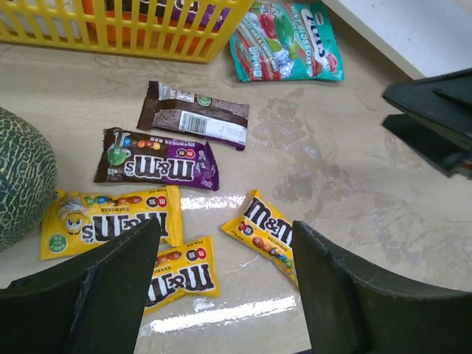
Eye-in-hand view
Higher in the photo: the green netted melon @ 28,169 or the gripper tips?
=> the green netted melon @ 28,169
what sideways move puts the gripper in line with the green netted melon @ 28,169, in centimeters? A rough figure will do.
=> left: 14cm
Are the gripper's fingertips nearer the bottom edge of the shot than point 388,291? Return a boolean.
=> false
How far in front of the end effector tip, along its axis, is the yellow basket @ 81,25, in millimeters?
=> 213mm
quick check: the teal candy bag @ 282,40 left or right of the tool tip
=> right
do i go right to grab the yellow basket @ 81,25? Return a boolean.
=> false
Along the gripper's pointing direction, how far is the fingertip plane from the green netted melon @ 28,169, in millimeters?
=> 57mm
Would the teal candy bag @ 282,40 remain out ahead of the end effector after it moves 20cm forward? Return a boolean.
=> true
